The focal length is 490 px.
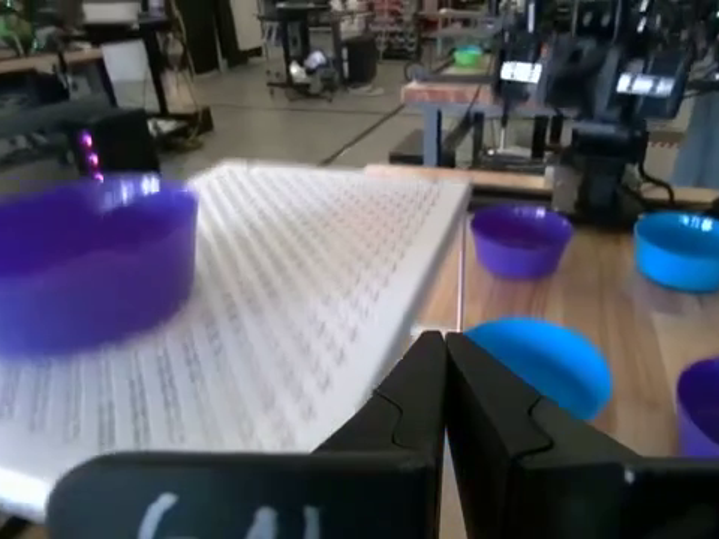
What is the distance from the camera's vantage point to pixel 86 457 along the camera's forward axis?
18.3 cm

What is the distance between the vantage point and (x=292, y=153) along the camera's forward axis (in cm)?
347.1

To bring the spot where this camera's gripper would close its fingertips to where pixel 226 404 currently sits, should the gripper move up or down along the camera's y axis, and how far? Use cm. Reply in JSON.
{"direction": "down", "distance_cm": 3.4}

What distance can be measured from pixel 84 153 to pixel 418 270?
3.300 metres

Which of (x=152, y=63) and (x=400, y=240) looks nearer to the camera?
(x=400, y=240)

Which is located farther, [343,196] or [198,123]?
[198,123]

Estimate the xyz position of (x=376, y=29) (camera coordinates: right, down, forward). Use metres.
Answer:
(0.172, -2.306, 4.658)

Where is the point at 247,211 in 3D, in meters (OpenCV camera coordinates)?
(-0.081, -0.043, 0.368)

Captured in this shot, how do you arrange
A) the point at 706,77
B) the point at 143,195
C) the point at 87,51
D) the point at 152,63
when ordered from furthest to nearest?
the point at 152,63 > the point at 87,51 > the point at 706,77 > the point at 143,195

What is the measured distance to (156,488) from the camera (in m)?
0.035

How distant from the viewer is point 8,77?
9.762 feet

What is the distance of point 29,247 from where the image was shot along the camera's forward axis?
10.70 inches

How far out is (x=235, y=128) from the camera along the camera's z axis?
415.1cm

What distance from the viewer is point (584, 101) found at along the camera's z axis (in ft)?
1.420

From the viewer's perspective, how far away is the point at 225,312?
0.256 m

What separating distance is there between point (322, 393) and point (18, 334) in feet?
0.414

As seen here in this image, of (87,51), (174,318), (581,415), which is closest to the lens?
(174,318)

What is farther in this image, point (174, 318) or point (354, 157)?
point (354, 157)

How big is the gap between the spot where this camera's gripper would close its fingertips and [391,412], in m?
0.044

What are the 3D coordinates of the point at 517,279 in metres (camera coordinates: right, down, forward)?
(0.181, 0.011, 0.541)

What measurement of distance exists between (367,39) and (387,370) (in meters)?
5.013

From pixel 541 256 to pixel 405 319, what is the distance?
0.333 m

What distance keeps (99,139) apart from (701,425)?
3.390 m

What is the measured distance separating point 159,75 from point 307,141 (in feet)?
4.104

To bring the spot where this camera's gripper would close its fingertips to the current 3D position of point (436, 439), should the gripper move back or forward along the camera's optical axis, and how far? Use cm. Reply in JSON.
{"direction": "back", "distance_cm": 4.7}

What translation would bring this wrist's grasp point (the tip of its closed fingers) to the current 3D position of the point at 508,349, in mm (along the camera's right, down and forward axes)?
(108, 49, 298)

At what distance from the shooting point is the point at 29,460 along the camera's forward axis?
7.23 inches
